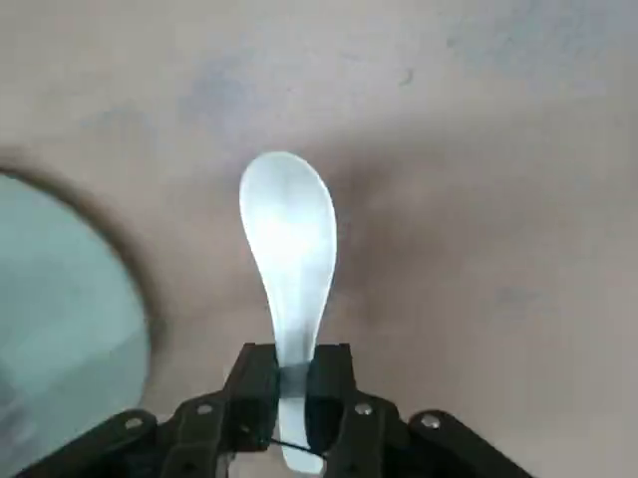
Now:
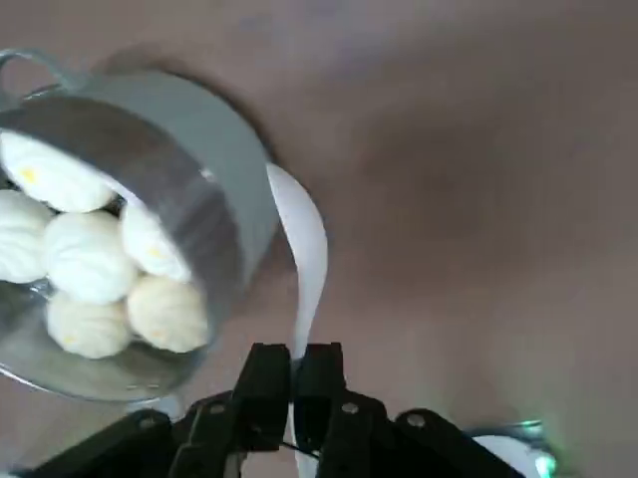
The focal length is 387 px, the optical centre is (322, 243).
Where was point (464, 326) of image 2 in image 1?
out of view
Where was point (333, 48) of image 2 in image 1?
[228, 151]
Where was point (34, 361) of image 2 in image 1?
out of view
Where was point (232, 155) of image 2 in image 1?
[53, 297]
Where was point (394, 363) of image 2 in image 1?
out of view
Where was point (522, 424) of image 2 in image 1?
out of view
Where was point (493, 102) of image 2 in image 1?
[432, 226]
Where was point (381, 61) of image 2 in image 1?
hidden
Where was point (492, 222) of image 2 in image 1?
[439, 372]
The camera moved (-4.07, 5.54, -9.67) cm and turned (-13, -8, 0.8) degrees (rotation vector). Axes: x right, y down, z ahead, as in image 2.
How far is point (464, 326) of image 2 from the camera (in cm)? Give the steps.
Same point in image 1: out of view, so can't triangulate
Depth by eye ~ 49.2 cm
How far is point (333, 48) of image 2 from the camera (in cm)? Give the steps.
Same point in image 1: (228, 151)
Lens distortion: small
With the camera's turn undone = (228, 151) rotated by (13, 8, -0.8) degrees = (277, 56)
Parallax in x = 277 - 333 = -56 px
Pixels from centre = 277 - 322 = -45 px
Depth = (focal length * move right - pixels from centre * move ahead) / parallax = (387 * (-4.07) - (-45) * (-9.67)) / (-56) = (-1575.09 - 435.15) / (-56) = -2010.24 / (-56) = 35.9 cm
